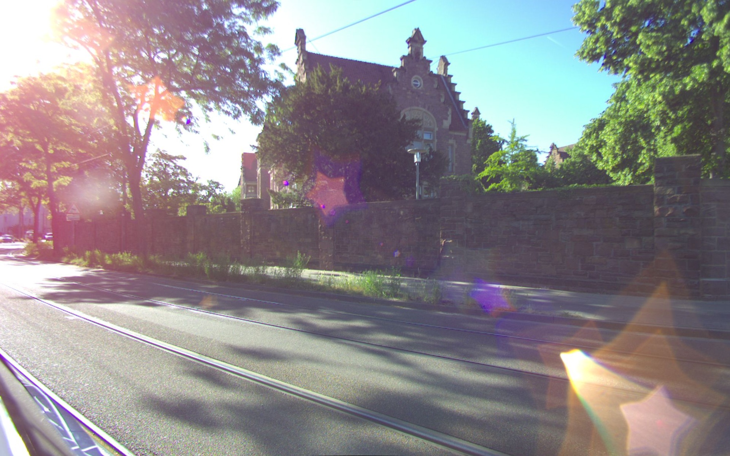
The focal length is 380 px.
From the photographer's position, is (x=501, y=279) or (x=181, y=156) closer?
(x=501, y=279)

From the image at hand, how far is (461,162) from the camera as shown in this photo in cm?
3775

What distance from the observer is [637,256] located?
312 inches

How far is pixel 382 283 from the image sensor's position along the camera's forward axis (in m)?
8.58

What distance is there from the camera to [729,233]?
7.18 m

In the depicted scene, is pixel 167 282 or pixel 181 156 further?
pixel 181 156

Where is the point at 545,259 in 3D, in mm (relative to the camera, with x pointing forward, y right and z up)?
(9049, 4431, -768)

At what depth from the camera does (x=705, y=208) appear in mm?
7274

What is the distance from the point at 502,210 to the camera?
9707mm

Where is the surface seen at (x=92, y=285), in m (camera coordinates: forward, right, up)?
(11.61, -8.17, -1.75)

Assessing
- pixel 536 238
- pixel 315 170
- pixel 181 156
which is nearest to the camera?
pixel 536 238

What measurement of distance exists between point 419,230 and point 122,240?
2223cm

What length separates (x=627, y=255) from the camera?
807 cm

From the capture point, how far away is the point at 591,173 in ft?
214

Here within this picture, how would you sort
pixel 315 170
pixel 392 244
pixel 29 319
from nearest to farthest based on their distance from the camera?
1. pixel 29 319
2. pixel 392 244
3. pixel 315 170

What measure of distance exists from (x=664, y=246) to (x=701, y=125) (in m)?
12.4

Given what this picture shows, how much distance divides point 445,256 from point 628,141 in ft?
32.6

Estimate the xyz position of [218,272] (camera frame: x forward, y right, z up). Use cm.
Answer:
(1151, -427, -136)

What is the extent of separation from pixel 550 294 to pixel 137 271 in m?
14.5

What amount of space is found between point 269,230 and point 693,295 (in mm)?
13004

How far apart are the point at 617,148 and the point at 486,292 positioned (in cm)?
1038

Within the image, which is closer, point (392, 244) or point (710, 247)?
point (710, 247)

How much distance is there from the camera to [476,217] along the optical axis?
33.2 ft
